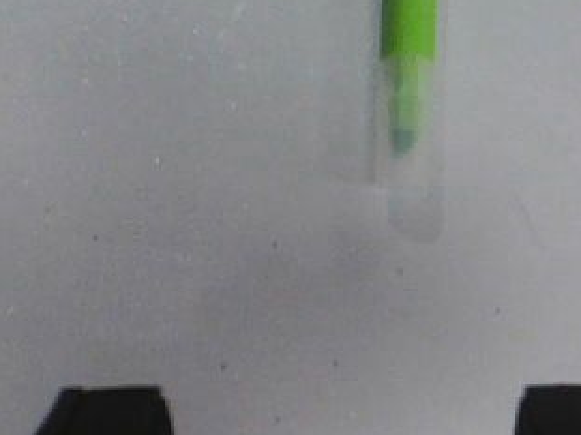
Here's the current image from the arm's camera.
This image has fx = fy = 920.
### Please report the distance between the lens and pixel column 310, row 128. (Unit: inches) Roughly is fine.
The depth is 11 inches.

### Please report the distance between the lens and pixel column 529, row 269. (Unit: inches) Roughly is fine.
The depth is 10 inches.

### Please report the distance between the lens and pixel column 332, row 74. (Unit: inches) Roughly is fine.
The depth is 11 inches.

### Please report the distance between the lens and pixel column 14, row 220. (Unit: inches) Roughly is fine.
The depth is 11 inches.

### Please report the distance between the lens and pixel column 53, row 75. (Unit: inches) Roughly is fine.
The depth is 11 inches.

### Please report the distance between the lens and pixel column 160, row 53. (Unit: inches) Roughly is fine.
The depth is 11 inches.

